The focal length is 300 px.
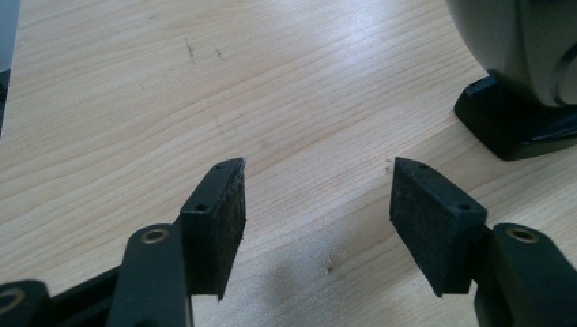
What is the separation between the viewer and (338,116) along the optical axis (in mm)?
186

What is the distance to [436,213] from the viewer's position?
76 mm

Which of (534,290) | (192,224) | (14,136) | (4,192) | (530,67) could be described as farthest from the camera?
(14,136)

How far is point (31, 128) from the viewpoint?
21.4cm

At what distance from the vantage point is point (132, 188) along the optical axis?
17.5cm

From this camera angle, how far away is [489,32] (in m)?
0.090

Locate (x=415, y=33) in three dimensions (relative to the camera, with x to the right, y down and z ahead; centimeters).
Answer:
(9.5, -9.7, 21.9)

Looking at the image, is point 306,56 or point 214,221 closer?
point 214,221

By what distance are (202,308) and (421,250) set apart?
102 millimetres

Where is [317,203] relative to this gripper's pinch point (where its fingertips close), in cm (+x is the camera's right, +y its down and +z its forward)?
(0.6, 1.4, 4.2)

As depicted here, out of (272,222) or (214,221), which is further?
(272,222)

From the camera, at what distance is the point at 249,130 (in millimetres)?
188

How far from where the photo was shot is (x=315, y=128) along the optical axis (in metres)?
0.183

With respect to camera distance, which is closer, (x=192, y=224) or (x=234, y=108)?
(x=192, y=224)

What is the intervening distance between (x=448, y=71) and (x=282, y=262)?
0.534 ft

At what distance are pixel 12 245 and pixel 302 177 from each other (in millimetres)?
166

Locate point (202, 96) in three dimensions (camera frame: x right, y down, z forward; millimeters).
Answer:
(-62, -48, 211)

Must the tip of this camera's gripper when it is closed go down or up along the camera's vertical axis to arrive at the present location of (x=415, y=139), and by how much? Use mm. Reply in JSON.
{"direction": "up", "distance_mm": 21}

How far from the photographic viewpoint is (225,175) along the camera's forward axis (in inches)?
3.60

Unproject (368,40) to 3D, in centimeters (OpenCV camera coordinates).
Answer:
(6.0, -9.3, 22.2)

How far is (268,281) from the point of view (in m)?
0.137

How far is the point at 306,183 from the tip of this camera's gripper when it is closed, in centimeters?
4.9

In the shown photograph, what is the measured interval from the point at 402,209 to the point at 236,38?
0.205m

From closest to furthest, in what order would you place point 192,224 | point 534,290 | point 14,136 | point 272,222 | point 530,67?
1. point 534,290
2. point 192,224
3. point 530,67
4. point 272,222
5. point 14,136

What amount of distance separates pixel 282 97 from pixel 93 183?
0.131 m

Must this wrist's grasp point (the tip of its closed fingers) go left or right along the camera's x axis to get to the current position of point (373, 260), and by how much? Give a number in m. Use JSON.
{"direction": "right", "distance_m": 0.030}
